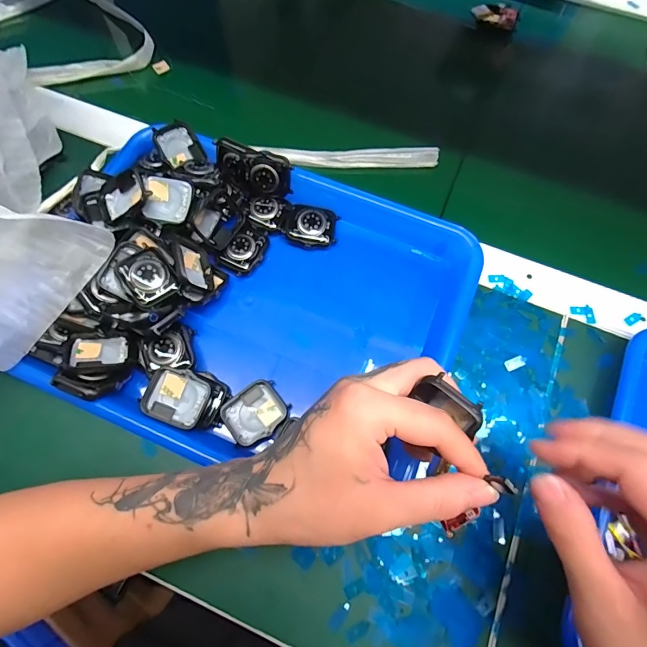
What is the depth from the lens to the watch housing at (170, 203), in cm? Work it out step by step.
Edges: (145, 199), (192, 199)
True size parallel to the image plane ~ 3.8 cm
Apparent size = 192 - 145 = 47 px
Focal length ~ 390 px
Depth = focal length * true size / apparent size = 390 * 3.8 / 47 = 31.5 cm
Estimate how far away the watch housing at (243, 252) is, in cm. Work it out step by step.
Edges: (263, 231), (231, 271)
True size parallel to the image plane ~ 4.4 cm
Apparent size = sqrt((263 - 231)**2 + (271 - 231)**2) = 51 px
Depth = focal length * true size / apparent size = 390 * 4.4 / 51 = 33.6 cm
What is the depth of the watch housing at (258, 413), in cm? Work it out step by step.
Edges: (229, 432), (280, 396)
True size parallel to the image plane ~ 4.7 cm
Apparent size = sqrt((280 - 229)**2 + (432 - 396)**2) = 62 px
Depth = focal length * true size / apparent size = 390 * 4.7 / 62 = 29.6 cm
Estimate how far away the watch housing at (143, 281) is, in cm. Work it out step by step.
Edges: (134, 253), (160, 302)
True size parallel to the image plane ~ 4.1 cm
Apparent size = sqrt((160 - 134)**2 + (302 - 253)**2) = 55 px
Depth = focal length * true size / apparent size = 390 * 4.1 / 55 = 29.1 cm
